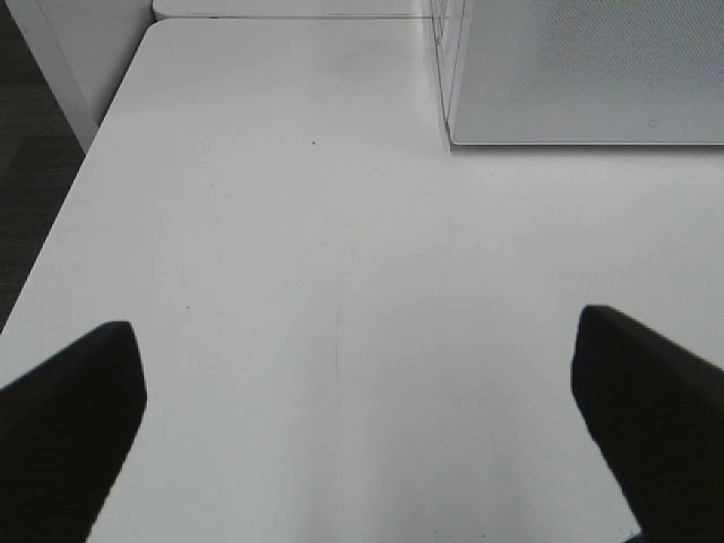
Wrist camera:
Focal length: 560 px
<question>how far ahead along the gripper direction is the microwave at pixel x=577, y=68
I need it in centimeters. Leave out the unit.</question>
<answer>37.3</answer>
<question>left or right for the microwave at pixel x=577, y=68</question>
<answer>right</answer>
<question>From the hand camera, give the microwave at pixel x=577, y=68's vertical offset from the gripper centerline. I need it in centimeters. Leave out the unit. Use signs: + is down.</question>
<answer>-4.6</answer>
